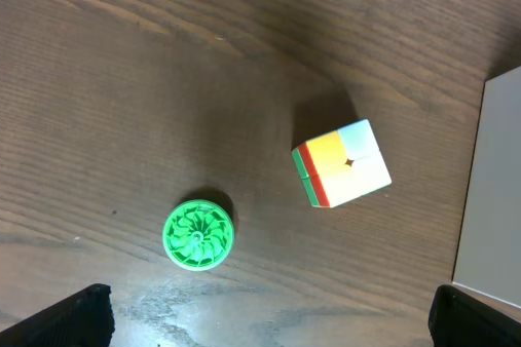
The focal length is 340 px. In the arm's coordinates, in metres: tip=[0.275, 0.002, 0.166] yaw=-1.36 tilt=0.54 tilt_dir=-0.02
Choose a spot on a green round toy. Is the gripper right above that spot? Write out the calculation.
Green round toy: pixel (198, 229)
Spot straight below the gripper: (234, 242)
Offset right in the picture ≈ -0.027 m
Offset up in the picture ≈ 0.011 m
Picture right, in the arm's axes = (cos(yaw), sin(yaw)) = (cos(-1.36), sin(-1.36)) = (0.209, -0.978)
Picture up, in the arm's axes = (-sin(yaw), cos(yaw)) = (0.978, 0.209)
Move = offset right × picture right + offset up × picture up = -0.027 × (0.209, -0.978) + 0.011 × (0.978, 0.209) = (0.005, 0.029) m
Goal = tip + move = (0.275, 0.002) + (0.005, 0.029) = (0.280, 0.031) m
Length of the move = √(0.005² + 0.029²) = 0.029 m
Lined up (within 0.02 m)? 0.029 ≥ 0.02, so no
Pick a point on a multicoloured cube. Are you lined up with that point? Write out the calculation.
Multicoloured cube: pixel (338, 159)
Spot straight below the gripper: (234, 242)
Offset right in the picture ≈ 0.068 m
Offset up in the picture ≈ 0.061 m
Picture right, in the arm's axes = (cos(yaw), sin(yaw)) = (cos(-1.36), sin(-1.36)) = (0.209, -0.978)
Picture up, in the arm's axes = (-sin(yaw), cos(yaw)) = (0.978, 0.209)
Move = offset right × picture right + offset up × picture up = 0.068 × (0.209, -0.978) + 0.061 × (0.978, 0.209) = (0.074, -0.054) m
Goal = tip + move = (0.275, 0.002) + (0.074, -0.054) = (0.349, -0.052) m
Length of the move = √(0.074² + (-0.054)²) = 0.092 m
Lined up (within 0.02 m)? 0.092 ≥ 0.02, so no
